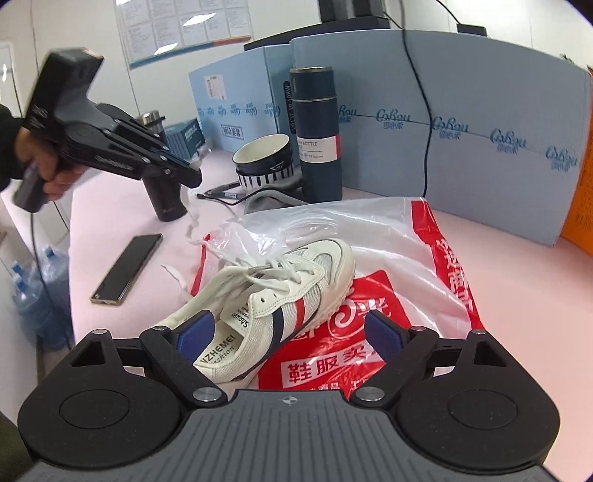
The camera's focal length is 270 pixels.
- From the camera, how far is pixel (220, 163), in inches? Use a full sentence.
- Along the camera's viewing axis, pixel (220, 163) is 28.1 inches out.
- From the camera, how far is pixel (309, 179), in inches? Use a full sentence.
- Along the camera's viewing axis, pixel (309, 179) is 17.1 inches out.
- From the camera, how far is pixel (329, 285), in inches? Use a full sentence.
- Along the camera's viewing axis, pixel (329, 285) is 10.0 inches out.
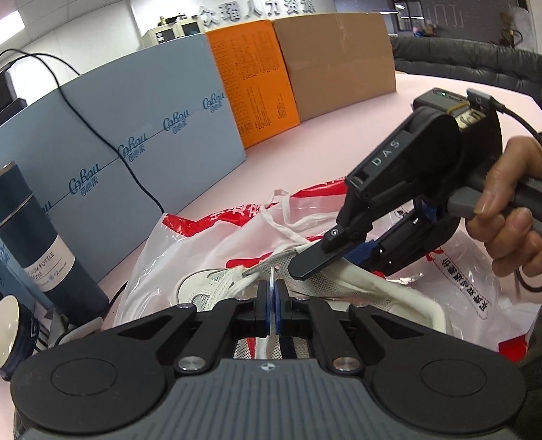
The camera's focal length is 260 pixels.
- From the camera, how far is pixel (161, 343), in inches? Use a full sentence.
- Along the camera's viewing axis, pixel (161, 343) is 2.6 inches out.
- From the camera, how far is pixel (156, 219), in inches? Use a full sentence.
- Along the camera's viewing axis, pixel (156, 219) is 16.0 inches out.
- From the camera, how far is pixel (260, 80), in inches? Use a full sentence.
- Along the camera's viewing axis, pixel (260, 80) is 21.6 inches out.
